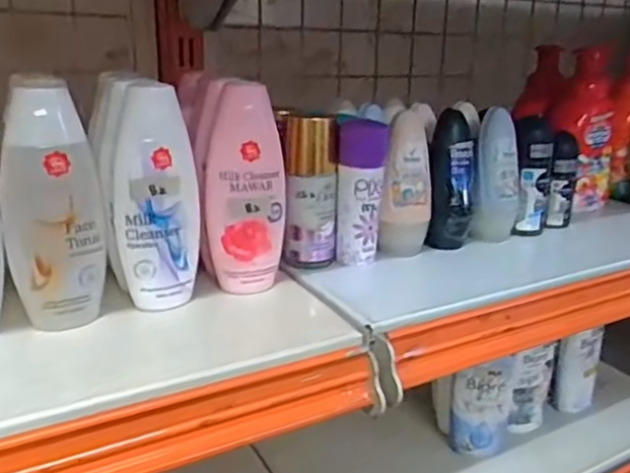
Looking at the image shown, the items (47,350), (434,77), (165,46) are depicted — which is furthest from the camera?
(434,77)

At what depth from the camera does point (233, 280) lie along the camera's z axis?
416 millimetres

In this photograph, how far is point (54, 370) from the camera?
1.253 ft

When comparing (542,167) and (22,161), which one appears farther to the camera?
(542,167)

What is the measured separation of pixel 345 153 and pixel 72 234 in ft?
0.63

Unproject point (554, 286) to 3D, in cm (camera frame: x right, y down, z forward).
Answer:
(17.6, 3.7, 44.6)

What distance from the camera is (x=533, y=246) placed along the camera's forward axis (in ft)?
1.83

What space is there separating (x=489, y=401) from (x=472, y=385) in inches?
0.99

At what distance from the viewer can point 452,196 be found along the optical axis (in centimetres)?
49.1

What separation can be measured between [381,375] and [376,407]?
1.9cm

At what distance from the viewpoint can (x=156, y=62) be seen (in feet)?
2.03

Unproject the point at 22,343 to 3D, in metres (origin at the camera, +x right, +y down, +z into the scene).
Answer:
(-0.167, 0.062, 0.371)

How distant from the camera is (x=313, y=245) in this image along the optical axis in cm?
45.8

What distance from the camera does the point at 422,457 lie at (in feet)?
2.06

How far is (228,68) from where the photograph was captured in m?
0.70

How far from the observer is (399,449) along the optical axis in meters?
0.63

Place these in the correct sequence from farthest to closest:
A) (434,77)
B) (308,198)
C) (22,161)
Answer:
(434,77) → (308,198) → (22,161)

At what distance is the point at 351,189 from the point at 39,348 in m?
0.22

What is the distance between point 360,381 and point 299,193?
145mm

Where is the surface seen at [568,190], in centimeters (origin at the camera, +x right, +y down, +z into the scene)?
(23.1, -4.2, 55.2)

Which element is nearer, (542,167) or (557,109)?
(542,167)

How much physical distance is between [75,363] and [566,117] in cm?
51.2

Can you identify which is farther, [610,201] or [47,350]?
[610,201]
